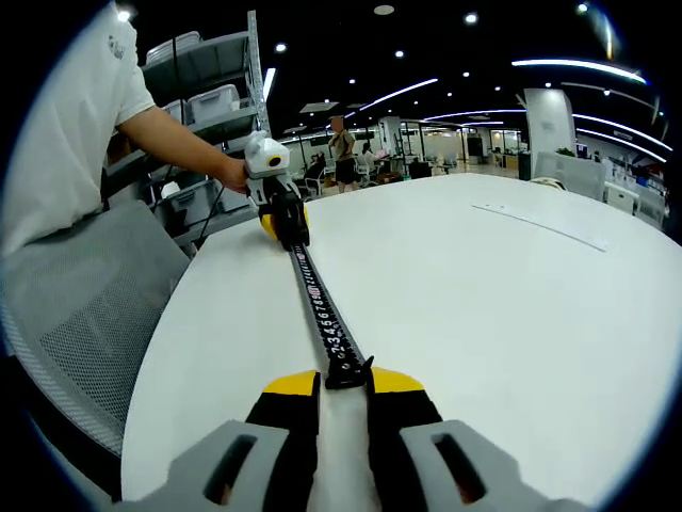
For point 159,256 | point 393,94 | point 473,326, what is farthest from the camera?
point 393,94

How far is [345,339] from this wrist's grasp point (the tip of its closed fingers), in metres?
0.019

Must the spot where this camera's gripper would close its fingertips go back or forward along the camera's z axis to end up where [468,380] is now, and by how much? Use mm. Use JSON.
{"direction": "back", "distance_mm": 19}

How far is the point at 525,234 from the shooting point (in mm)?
255

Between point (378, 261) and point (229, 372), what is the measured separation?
7.65 inches

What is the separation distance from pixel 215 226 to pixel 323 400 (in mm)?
1150

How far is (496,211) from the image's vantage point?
35.8 centimetres

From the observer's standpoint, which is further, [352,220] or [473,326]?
[352,220]

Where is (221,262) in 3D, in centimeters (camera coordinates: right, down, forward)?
(-21.8, -0.2, 35.9)

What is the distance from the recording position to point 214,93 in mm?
846

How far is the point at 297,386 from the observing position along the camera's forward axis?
8.7 cm

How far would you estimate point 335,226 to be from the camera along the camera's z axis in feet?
1.368

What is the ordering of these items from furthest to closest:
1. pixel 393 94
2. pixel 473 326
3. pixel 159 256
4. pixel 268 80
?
1. pixel 393 94
2. pixel 268 80
3. pixel 159 256
4. pixel 473 326

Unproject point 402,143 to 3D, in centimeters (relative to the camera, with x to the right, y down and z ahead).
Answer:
(148.1, -306.7, 504.2)

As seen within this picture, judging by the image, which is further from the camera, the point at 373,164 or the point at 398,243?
the point at 373,164

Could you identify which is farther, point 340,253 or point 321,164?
point 321,164

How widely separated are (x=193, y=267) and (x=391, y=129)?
6119 mm

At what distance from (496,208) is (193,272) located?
1.962 ft

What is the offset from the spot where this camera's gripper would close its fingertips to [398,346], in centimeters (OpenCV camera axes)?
(3.3, -0.5, 1.9)

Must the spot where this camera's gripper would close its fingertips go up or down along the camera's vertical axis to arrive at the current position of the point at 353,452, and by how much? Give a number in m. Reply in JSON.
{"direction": "down", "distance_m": 0.032}

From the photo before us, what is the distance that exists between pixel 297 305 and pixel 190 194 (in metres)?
1.324

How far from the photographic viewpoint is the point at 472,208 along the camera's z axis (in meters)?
0.395

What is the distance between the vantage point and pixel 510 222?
0.304 metres

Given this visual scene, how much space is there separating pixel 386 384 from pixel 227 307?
200 millimetres

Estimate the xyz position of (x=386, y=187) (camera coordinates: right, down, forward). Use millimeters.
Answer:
(148, -269, 752)

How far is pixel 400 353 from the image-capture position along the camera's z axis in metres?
0.138

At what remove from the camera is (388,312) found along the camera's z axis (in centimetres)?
17.9
